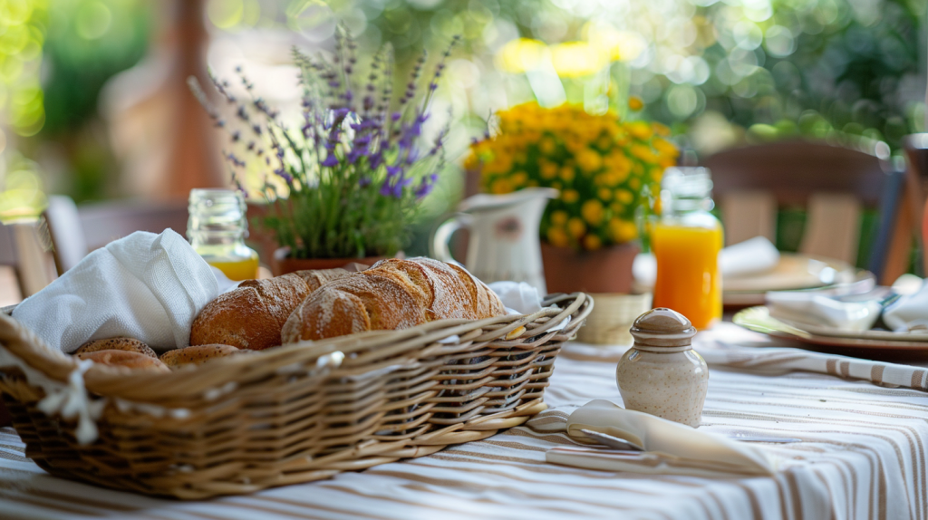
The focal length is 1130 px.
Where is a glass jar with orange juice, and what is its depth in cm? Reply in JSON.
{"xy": [688, 247], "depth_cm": 125.5}
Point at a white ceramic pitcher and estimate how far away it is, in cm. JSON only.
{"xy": [499, 235], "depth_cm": 122.9}
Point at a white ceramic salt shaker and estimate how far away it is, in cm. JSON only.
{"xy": [663, 369], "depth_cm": 89.1}
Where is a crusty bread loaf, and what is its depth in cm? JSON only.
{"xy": [391, 301], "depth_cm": 88.4}
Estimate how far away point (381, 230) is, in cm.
115.9
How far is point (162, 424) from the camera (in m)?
0.726
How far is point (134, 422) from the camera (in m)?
0.730
